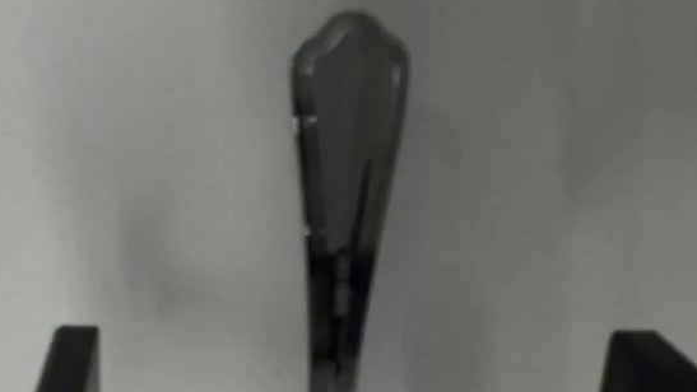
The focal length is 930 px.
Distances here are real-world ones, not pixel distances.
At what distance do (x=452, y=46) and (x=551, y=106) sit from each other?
2.8 centimetres

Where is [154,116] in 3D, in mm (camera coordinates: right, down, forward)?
(-40, -17, 191)

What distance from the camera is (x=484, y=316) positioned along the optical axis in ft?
0.724

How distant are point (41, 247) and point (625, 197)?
0.135 m

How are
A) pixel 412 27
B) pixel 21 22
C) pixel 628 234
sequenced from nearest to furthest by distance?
pixel 21 22 < pixel 412 27 < pixel 628 234

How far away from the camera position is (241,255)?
199 millimetres

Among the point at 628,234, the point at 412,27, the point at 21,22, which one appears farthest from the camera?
the point at 628,234

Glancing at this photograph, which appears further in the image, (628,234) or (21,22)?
(628,234)

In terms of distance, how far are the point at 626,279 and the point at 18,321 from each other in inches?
5.54

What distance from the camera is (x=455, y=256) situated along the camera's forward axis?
0.218m

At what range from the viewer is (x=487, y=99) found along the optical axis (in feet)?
0.721

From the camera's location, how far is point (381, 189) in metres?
0.206

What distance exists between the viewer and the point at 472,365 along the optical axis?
220 millimetres

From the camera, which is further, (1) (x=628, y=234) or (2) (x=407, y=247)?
(1) (x=628, y=234)

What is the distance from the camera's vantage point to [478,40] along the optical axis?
0.717 feet

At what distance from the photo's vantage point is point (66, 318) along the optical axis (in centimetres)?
18.4

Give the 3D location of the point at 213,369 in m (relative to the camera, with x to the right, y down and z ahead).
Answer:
(-0.029, 0.037, 0.196)

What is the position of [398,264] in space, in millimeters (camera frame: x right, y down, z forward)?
(10, 15, 212)

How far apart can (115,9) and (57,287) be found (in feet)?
0.190

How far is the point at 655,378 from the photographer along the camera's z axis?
0.152m

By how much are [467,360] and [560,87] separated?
66 millimetres
